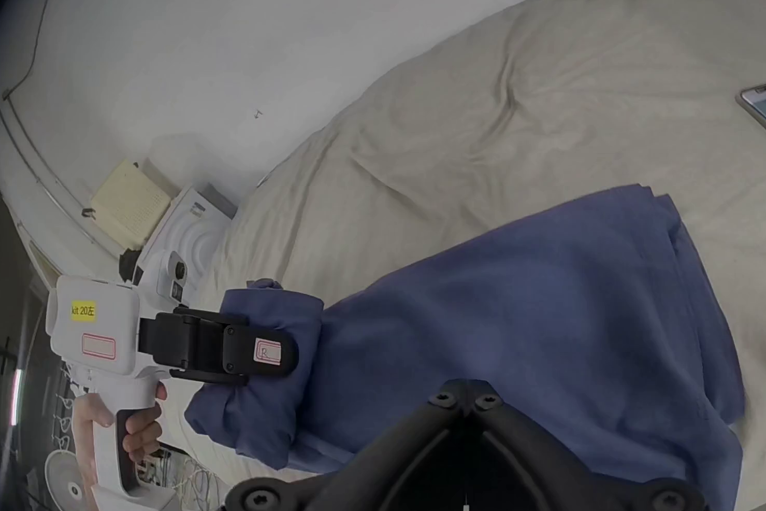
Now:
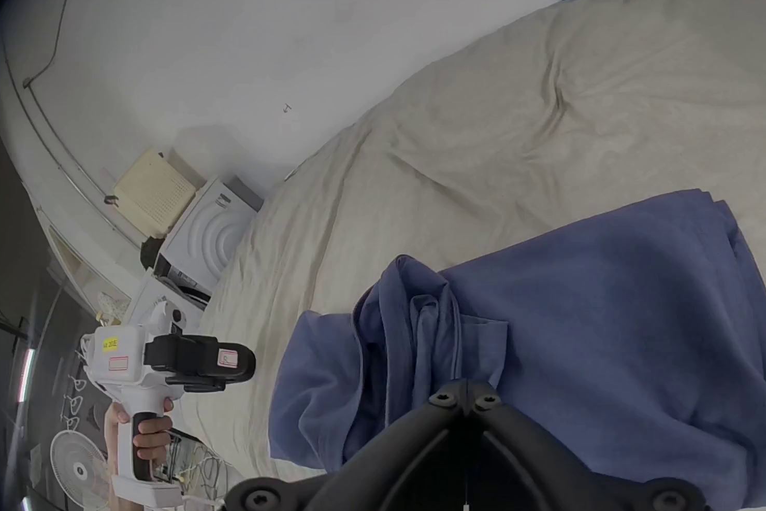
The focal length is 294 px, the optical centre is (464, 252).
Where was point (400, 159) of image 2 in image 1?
[360, 164]
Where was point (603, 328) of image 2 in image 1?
[527, 331]
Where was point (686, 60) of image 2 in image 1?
[641, 53]
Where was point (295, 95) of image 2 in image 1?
[266, 100]
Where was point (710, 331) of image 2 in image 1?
[640, 335]
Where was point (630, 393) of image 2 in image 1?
[554, 397]
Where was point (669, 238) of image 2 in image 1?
[599, 237]
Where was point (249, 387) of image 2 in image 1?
hidden
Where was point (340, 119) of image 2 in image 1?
[310, 124]
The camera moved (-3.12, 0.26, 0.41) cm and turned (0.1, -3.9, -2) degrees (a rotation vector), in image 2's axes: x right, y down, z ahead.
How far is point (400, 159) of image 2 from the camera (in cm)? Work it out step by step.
In image 1: (360, 164)
Lens distortion: too large to triangulate
Depth by eye: about 46.8 cm
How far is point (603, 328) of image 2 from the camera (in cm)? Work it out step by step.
In image 1: (527, 331)
Lens distortion: too large to triangulate
Depth by eye: about 13.9 cm
